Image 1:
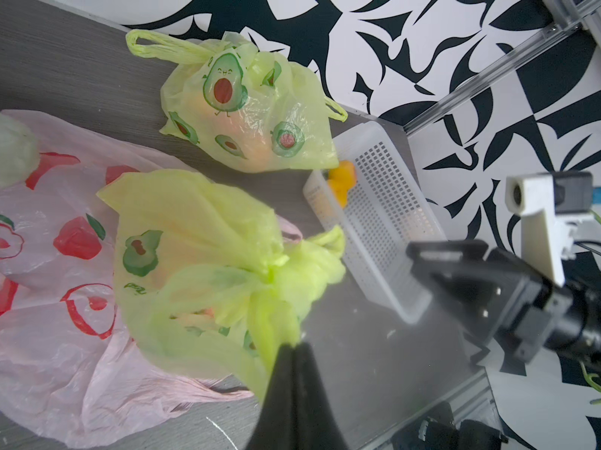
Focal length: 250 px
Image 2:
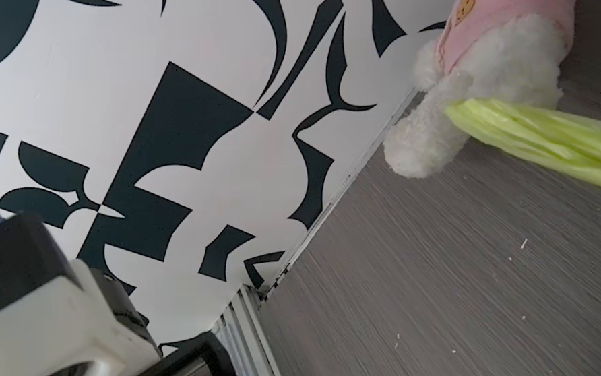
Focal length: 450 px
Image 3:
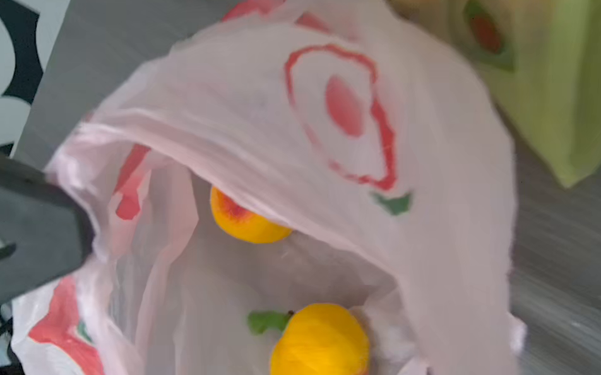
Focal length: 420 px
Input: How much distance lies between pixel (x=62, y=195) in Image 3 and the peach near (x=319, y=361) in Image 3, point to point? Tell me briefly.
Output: Around 14.0 centimeters.
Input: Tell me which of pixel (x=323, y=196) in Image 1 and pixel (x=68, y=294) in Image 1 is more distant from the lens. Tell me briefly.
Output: Pixel (x=323, y=196) in Image 1 lies farther out.
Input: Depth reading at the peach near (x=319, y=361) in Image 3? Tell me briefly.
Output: Approximately 19.4 centimeters.
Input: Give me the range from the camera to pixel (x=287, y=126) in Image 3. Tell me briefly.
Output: 11.9 centimeters, roughly.
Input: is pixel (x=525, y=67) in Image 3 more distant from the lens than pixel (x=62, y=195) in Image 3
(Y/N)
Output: Y
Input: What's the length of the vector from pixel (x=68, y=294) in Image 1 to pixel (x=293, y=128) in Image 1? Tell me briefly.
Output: I'd say 31.3 centimeters.
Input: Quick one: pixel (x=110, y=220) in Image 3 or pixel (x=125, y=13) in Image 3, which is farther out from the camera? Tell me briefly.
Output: That's pixel (x=125, y=13) in Image 3.
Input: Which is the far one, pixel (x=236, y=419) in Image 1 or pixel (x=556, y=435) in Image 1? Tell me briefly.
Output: Farther: pixel (x=556, y=435) in Image 1
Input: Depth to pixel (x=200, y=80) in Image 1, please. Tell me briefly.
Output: That's 30.7 centimeters.
